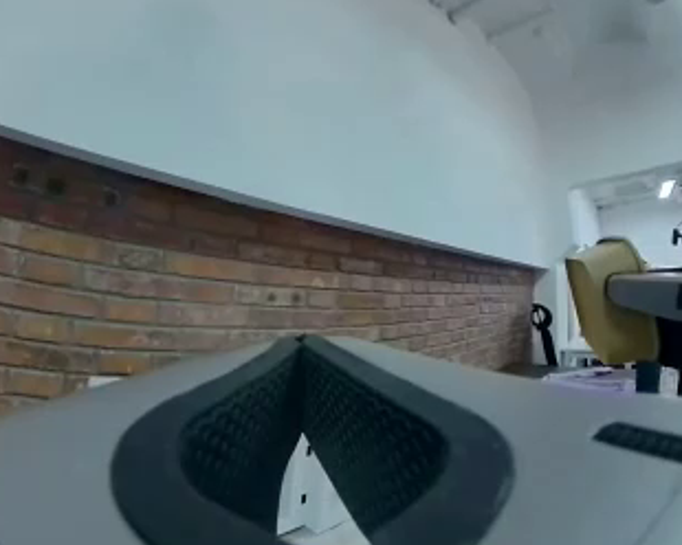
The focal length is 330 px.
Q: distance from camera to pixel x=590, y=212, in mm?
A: Approximately 3399 mm.
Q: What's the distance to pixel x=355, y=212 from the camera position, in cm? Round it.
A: Maybe 96 cm.
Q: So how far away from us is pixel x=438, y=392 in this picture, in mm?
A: About 87 mm from the camera.
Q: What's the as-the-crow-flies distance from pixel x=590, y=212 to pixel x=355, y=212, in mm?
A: Around 3740 mm, point to point.
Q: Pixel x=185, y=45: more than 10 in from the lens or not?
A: yes
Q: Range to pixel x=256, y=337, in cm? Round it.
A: Maybe 90 cm.
